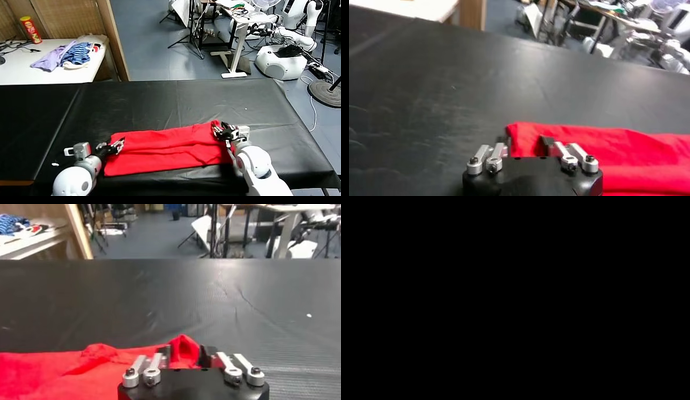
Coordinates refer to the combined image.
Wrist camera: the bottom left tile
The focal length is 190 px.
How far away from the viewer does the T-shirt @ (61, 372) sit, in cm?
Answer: About 21.2 cm.
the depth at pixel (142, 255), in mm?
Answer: About 3016 mm.
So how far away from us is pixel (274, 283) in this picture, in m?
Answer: About 0.361 m.
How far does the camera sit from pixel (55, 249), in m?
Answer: About 1.121 m.
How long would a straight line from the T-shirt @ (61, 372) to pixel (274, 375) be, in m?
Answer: About 0.233 m.
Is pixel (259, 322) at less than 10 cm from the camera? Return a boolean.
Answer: False
